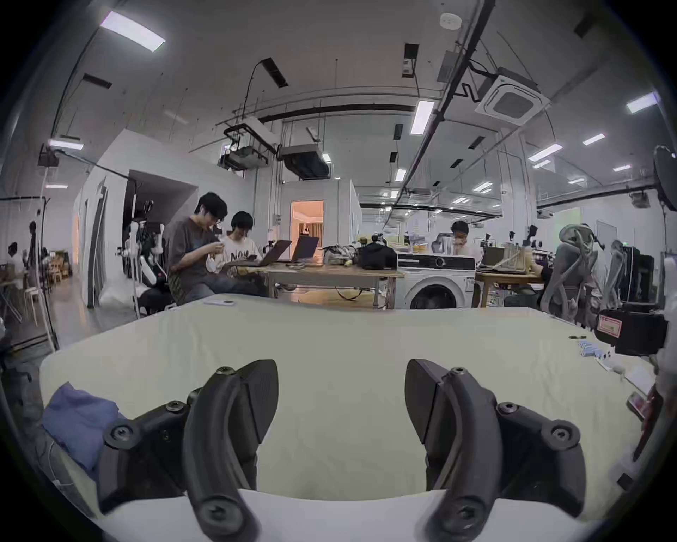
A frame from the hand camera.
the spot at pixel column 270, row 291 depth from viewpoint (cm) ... 141.4
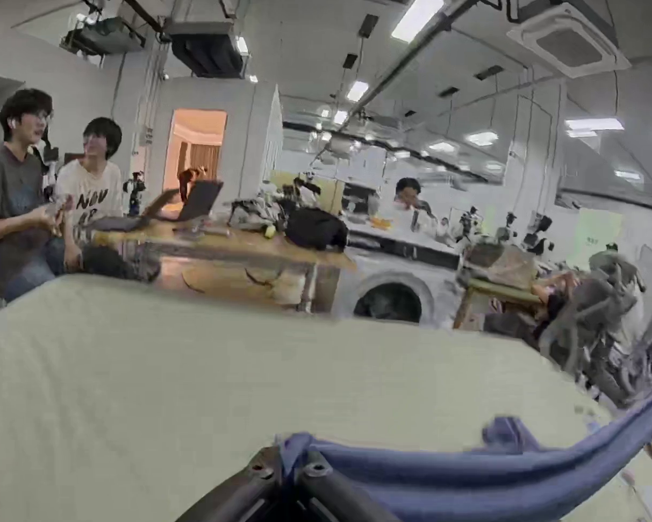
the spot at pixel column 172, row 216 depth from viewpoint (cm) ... 127.8
